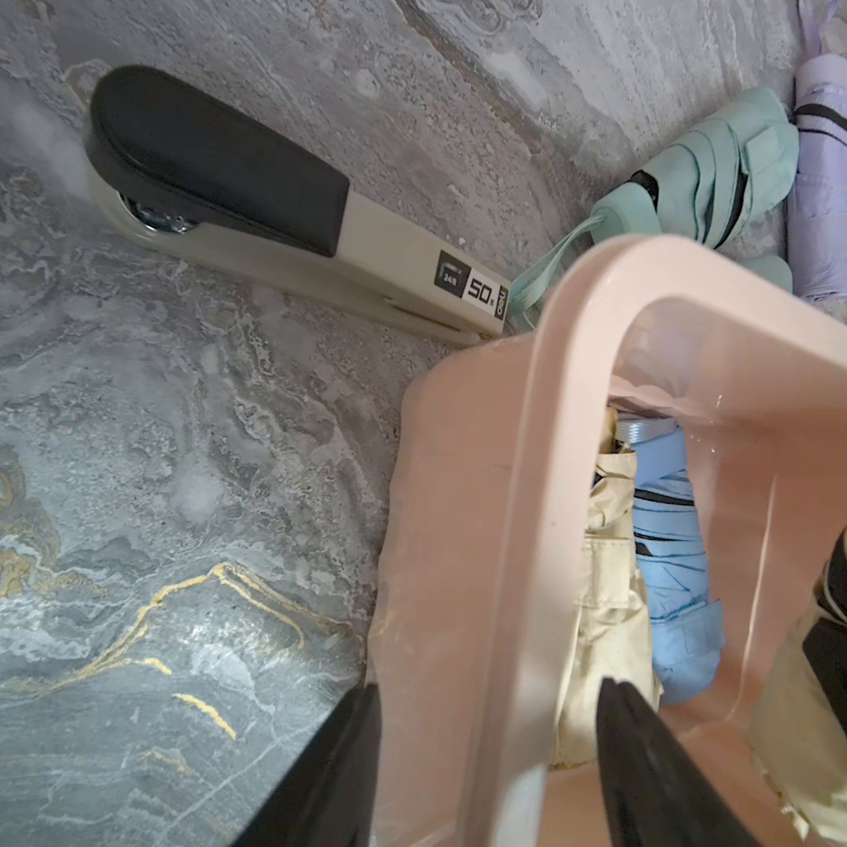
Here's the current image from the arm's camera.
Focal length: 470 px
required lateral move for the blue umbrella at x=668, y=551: Right.
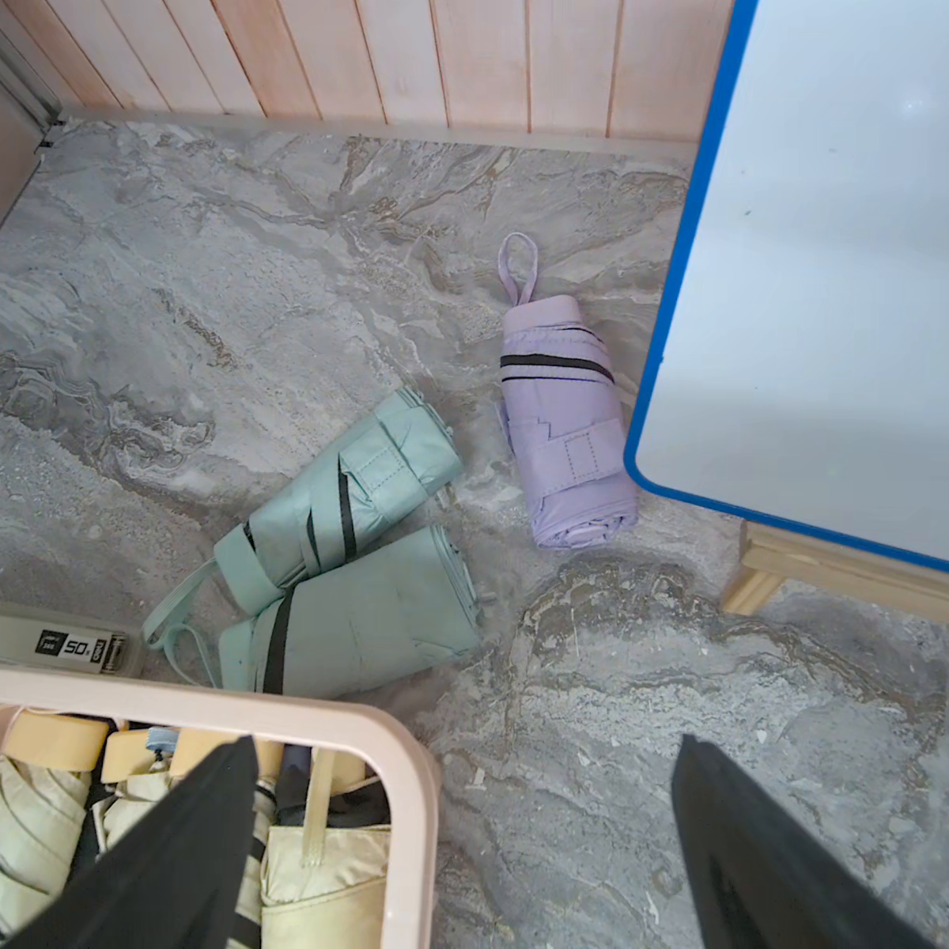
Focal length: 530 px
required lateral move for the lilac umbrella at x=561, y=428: Right.
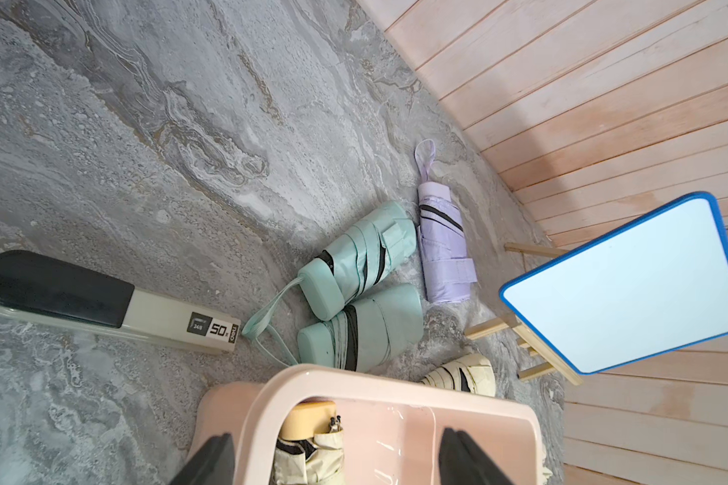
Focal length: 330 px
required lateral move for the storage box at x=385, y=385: Right.
